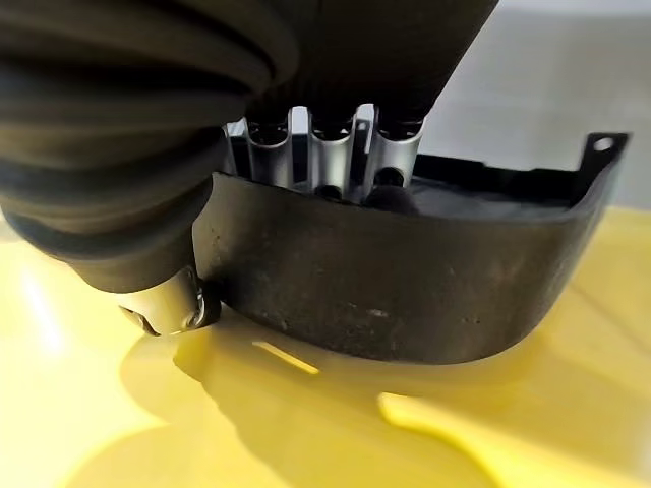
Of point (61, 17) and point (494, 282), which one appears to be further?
point (494, 282)

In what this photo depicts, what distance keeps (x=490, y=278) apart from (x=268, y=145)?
8.5 centimetres

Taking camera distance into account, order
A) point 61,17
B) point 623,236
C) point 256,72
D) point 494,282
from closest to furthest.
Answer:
point 61,17 → point 256,72 → point 494,282 → point 623,236

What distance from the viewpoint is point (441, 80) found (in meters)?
0.085

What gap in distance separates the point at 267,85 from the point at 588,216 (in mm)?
87

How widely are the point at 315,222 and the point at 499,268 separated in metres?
0.049

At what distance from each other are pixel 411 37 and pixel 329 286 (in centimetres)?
6.4

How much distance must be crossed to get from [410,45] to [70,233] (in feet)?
0.266

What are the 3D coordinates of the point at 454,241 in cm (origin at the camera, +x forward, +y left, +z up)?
(8.0, -3.6, 0.5)

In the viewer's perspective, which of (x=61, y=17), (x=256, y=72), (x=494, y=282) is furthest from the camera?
(x=494, y=282)

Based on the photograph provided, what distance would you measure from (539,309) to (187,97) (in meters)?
0.108

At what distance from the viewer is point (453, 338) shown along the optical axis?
0.096 m

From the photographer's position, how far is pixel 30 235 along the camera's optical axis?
0.208ft

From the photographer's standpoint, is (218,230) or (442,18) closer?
(442,18)

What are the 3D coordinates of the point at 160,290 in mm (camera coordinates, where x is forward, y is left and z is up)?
(92, 43, -9)

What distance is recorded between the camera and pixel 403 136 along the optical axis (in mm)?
113

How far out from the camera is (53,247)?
6.5 centimetres

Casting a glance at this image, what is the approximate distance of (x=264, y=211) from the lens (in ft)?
0.308

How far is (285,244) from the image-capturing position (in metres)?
0.096

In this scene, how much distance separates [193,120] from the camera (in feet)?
0.183

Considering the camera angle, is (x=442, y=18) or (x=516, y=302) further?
(x=516, y=302)

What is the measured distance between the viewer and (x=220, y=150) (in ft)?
0.226

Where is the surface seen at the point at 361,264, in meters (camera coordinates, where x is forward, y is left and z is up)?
(0.089, -0.014, -0.001)
